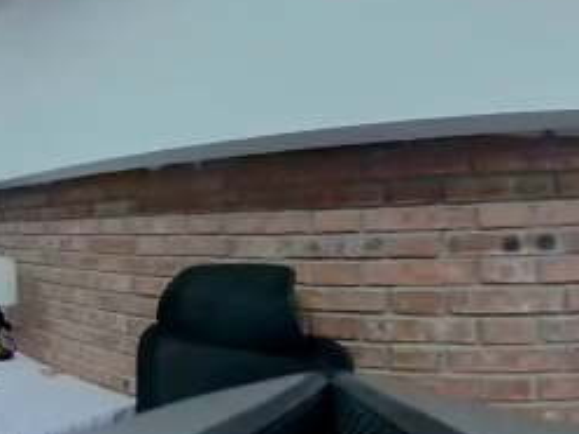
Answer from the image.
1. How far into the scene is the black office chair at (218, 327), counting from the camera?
Roughly 27.5 in.
